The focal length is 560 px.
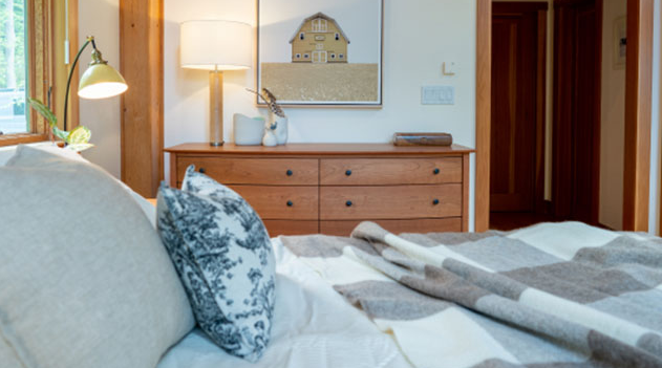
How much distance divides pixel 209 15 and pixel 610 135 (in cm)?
311

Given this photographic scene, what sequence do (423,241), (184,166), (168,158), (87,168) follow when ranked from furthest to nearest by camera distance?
(168,158) > (184,166) > (423,241) > (87,168)

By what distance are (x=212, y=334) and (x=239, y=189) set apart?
1944 millimetres

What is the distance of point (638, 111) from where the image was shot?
3.39m

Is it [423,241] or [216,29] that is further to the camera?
[216,29]

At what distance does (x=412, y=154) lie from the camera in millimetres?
2887

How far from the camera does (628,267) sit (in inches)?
53.3

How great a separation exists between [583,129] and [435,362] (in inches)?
173

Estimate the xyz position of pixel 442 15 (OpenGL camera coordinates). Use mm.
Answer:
(665, 1012, -3352)

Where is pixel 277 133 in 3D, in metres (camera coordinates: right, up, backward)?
(-0.30, 0.28, -3.17)

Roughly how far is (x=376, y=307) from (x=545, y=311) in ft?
1.04

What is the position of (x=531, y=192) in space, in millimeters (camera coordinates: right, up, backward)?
(1883, -78, -5313)

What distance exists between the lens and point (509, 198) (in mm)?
5305

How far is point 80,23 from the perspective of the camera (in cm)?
262

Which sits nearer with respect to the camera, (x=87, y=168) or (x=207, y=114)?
(x=87, y=168)

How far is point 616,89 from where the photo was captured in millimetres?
4236

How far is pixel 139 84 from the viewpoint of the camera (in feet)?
10.5

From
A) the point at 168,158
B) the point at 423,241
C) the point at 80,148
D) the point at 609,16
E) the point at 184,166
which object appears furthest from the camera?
the point at 609,16

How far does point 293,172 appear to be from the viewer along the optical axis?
2875 mm

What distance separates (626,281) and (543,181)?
423 cm

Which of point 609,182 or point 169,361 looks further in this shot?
point 609,182

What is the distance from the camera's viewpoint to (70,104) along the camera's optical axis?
2.54 metres

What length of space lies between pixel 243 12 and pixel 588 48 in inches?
117
